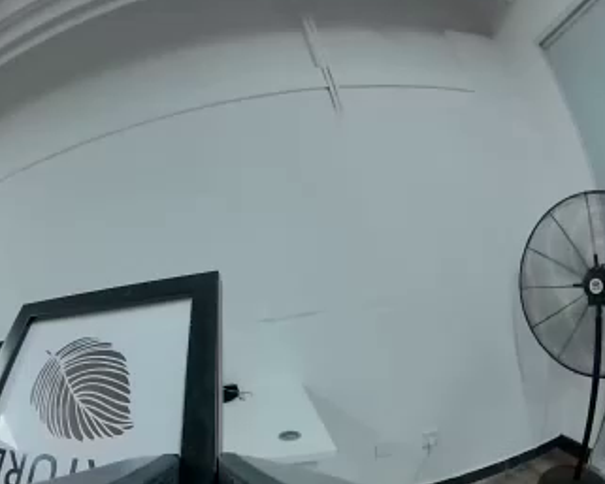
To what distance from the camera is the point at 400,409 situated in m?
1.28

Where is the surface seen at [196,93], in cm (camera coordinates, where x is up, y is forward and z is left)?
(82.1, 143.8, 50.3)

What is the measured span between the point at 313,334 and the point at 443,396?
2.493ft

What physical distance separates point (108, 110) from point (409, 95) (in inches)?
64.82

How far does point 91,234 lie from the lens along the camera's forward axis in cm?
119.4

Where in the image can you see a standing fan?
(600, 290)

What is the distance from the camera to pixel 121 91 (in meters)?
1.39

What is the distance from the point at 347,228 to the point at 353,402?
803 mm

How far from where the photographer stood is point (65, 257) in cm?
114.5

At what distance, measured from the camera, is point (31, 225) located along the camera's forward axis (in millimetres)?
1143

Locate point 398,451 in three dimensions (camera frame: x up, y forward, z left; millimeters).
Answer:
(-989, 1239, -559)

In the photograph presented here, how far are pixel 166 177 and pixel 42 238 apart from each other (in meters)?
0.79

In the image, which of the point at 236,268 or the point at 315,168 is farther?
the point at 315,168

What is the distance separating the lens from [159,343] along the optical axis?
116 millimetres

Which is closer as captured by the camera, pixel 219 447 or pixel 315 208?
pixel 219 447

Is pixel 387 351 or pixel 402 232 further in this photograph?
pixel 402 232

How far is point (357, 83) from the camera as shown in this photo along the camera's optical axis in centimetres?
157.7

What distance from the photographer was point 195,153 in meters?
1.36
